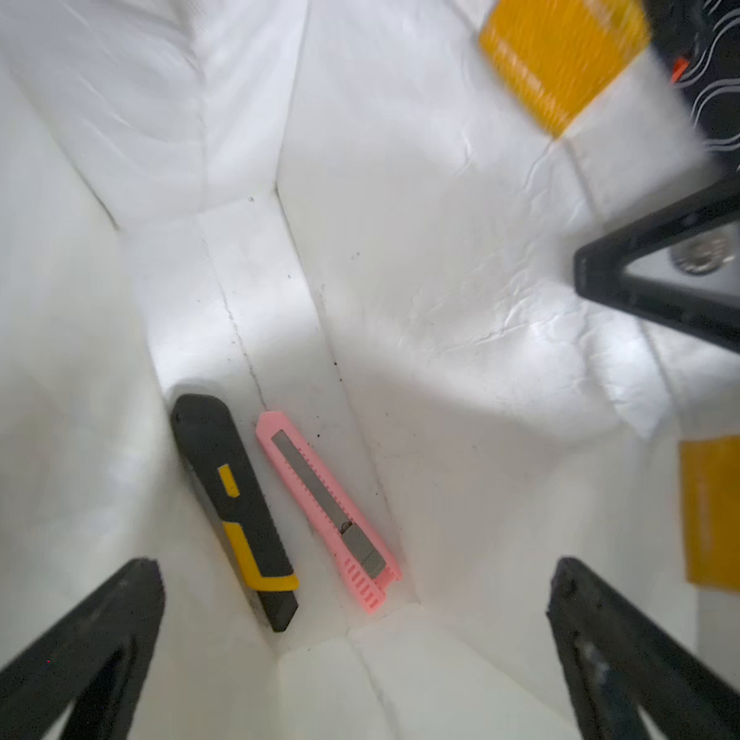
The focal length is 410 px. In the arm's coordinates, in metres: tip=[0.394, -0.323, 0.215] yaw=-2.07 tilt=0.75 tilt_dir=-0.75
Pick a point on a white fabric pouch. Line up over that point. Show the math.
White fabric pouch: at (414, 192)
Where the gripper would land: (294, 508)
Offset right in the picture ≈ 0.041 m
Offset up in the picture ≈ 0.141 m
Picture right, in the arm's axes = (cos(yaw), sin(yaw)) = (cos(-2.07), sin(-2.07)) = (-0.479, -0.878)
Picture up, in the arm's axes = (-sin(yaw), cos(yaw)) = (0.878, -0.479)
Move = offset right × picture right + offset up × picture up = 0.041 × (-0.479, -0.878) + 0.141 × (0.878, -0.479) = (0.104, -0.104) m
New position = tip + move = (0.394, -0.323) + (0.104, -0.104) = (0.498, -0.427) m
Distance to move = √(0.104² + (-0.104)²) = 0.147 m
Lined up before the move (within 0.02 m)? 0.147 ≥ 0.02, so no
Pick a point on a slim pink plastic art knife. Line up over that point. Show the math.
Slim pink plastic art knife: at (327, 512)
Where the gripper would land: (294, 508)
Offset right in the picture ≈ 0.023 m
Offset up in the picture ≈ -0.004 m
Picture right, in the arm's axes = (cos(yaw), sin(yaw)) = (cos(-2.07), sin(-2.07)) = (-0.479, -0.878)
Picture up, in the arm's axes = (-sin(yaw), cos(yaw)) = (0.878, -0.479)
Move = offset right × picture right + offset up × picture up = 0.023 × (-0.479, -0.878) + (-0.004) × (0.878, -0.479) = (-0.015, -0.018) m
New position = tip + move = (0.394, -0.323) + (-0.015, -0.018) = (0.379, -0.341) m
Distance to move = √((-0.015)² + (-0.018)²) = 0.023 m
Lined up before the move (within 0.02 m)? 0.023 ≥ 0.02, so no
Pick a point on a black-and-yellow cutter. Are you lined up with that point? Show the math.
Black-and-yellow cutter: at (235, 500)
Where the gripper would land: (294, 508)
Offset right in the picture ≈ -0.038 m
Offset up in the picture ≈ 0.007 m
Picture right, in the arm's axes = (cos(yaw), sin(yaw)) = (cos(-2.07), sin(-2.07)) = (-0.479, -0.878)
Picture up, in the arm's axes = (-sin(yaw), cos(yaw)) = (0.878, -0.479)
Move = offset right × picture right + offset up × picture up = -0.038 × (-0.479, -0.878) + 0.007 × (0.878, -0.479) = (0.024, 0.030) m
New position = tip + move = (0.394, -0.323) + (0.024, 0.030) = (0.418, -0.293) m
Distance to move = √(0.024² + 0.030²) = 0.038 m
Lined up (within 0.02 m)? 0.038 ≥ 0.02, so no
